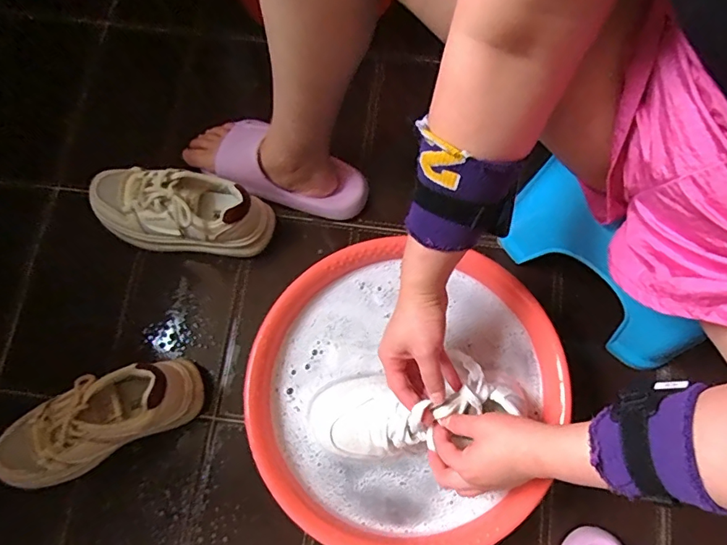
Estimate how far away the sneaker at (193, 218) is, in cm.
65.5
